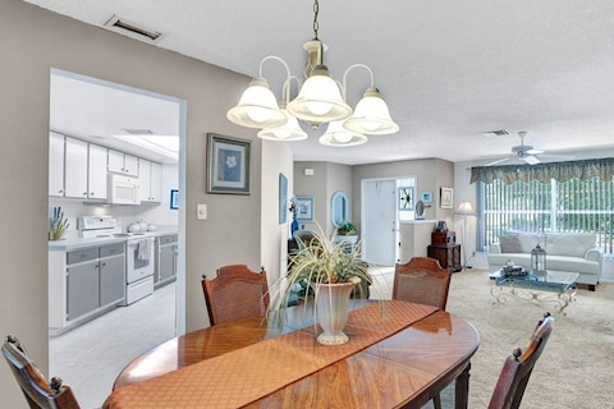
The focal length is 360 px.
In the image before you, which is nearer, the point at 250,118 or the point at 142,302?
the point at 250,118

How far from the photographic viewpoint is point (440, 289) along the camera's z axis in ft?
6.64

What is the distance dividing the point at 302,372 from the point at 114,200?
16.7ft

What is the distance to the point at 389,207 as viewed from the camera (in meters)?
7.99

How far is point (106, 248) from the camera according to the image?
14.7ft

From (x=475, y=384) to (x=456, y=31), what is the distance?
2319 mm

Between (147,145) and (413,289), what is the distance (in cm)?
472

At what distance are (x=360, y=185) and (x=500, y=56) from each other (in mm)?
5887

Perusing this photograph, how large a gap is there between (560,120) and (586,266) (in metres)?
2.59

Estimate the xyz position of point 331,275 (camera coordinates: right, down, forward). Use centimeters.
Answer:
(10, 27, 137)

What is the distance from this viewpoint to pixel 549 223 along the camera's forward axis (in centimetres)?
640

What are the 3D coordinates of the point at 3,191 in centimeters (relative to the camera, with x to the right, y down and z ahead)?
(-156, -7, 206)

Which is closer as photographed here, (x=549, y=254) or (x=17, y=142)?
(x=17, y=142)

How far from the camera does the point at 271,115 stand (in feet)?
5.15

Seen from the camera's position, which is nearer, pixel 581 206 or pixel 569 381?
pixel 569 381

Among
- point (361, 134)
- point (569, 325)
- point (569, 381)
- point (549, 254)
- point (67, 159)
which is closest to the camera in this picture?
point (361, 134)

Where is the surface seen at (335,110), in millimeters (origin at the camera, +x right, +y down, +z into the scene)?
(130, -397, 1537)

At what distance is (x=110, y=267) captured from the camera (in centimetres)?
454

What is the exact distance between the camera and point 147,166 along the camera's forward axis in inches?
258

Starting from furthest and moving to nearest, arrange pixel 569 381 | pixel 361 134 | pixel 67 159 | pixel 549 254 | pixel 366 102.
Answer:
pixel 549 254
pixel 67 159
pixel 569 381
pixel 361 134
pixel 366 102

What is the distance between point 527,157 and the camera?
4715 mm

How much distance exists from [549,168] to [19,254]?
24.2 feet

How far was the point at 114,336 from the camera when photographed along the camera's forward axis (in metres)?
3.64
